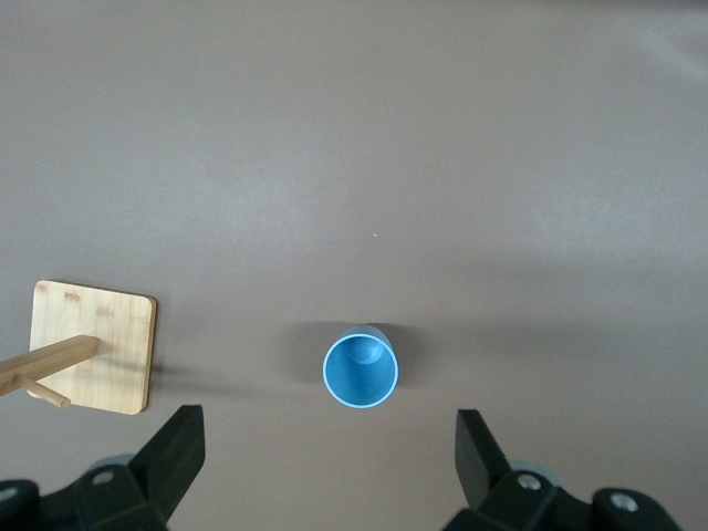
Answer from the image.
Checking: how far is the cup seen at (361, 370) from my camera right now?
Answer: ~21.3 in.
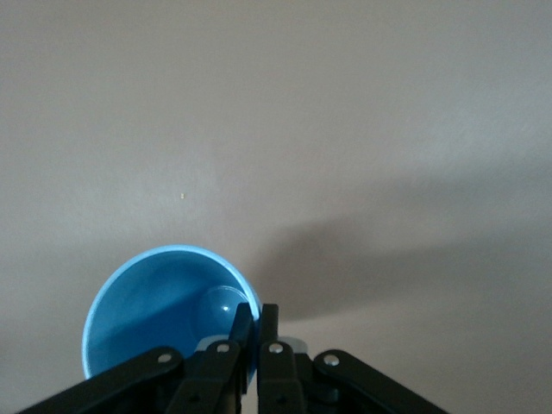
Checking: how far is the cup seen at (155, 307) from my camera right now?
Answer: ~7.0 in.
